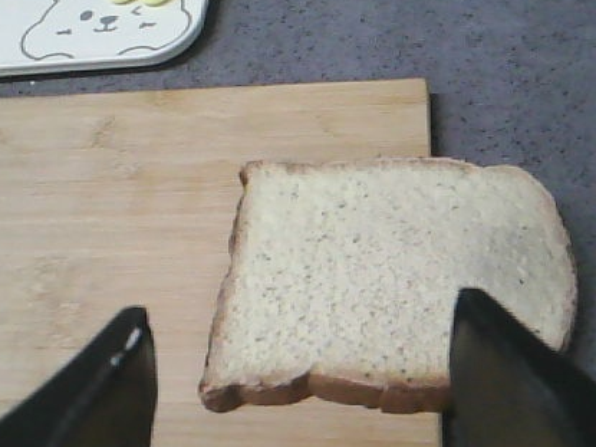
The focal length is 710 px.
Prompt: Tool tip moves 7cm along its heading. Still short of the bread near 392,279 afterwards? Answer yes or no.
Response: Yes

Prompt: In image terms, is the bread near 392,279 left of the end effector? Answer yes or no.
Response: No

